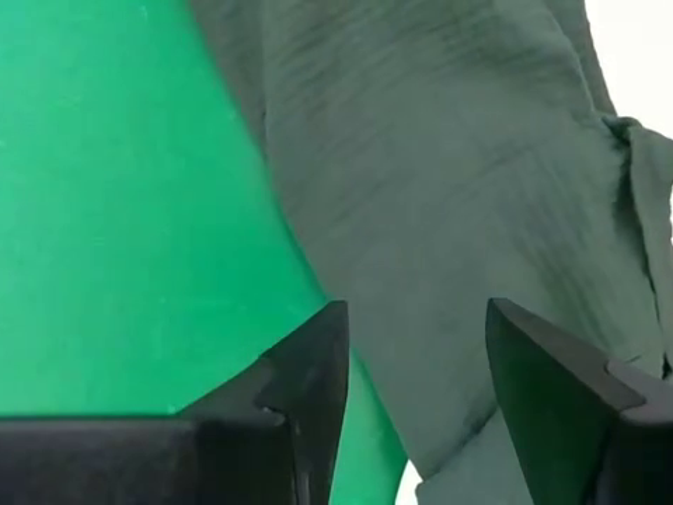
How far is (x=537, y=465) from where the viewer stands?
0.078 metres

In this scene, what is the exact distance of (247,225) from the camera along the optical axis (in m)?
0.227

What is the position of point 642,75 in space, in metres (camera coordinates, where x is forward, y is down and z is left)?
(0.245, -0.101, -0.175)

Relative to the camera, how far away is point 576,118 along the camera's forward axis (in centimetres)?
20.3

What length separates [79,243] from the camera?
219 millimetres

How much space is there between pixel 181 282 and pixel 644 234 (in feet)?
0.697

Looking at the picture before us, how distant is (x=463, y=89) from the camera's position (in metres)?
0.207

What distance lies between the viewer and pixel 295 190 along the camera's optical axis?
0.218 metres

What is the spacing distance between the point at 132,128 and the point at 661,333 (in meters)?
0.256

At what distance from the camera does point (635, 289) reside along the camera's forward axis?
183mm

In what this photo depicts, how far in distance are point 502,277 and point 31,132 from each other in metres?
0.224

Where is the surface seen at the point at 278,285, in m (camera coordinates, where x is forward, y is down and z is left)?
(0.228, 0.016, 0.028)

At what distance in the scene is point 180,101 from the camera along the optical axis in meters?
0.223

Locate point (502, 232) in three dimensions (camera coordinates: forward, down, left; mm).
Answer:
(200, -9, -75)

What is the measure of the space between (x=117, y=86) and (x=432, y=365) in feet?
0.646

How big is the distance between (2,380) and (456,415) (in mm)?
206

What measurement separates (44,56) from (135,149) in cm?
5.7

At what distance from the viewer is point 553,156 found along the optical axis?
0.200m
